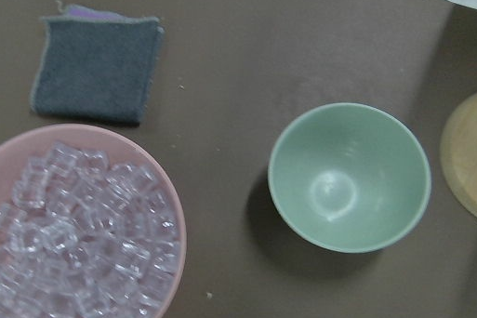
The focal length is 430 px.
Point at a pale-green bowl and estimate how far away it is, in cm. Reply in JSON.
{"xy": [350, 182], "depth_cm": 41.3}
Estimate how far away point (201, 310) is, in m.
0.409
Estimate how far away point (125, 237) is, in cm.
37.2
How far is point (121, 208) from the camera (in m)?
0.377
